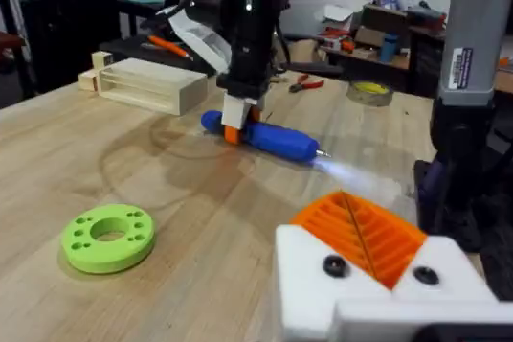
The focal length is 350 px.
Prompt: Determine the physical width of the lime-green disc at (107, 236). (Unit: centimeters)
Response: Approximately 8.6 cm.

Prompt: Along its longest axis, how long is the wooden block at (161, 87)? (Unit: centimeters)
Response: About 21.2 cm.

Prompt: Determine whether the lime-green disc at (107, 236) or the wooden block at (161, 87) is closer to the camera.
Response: Looks like the lime-green disc.

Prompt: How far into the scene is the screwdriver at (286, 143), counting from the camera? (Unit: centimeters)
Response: It's about 54.2 cm away.

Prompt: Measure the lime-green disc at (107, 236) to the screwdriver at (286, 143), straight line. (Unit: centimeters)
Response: roughly 28.9 cm

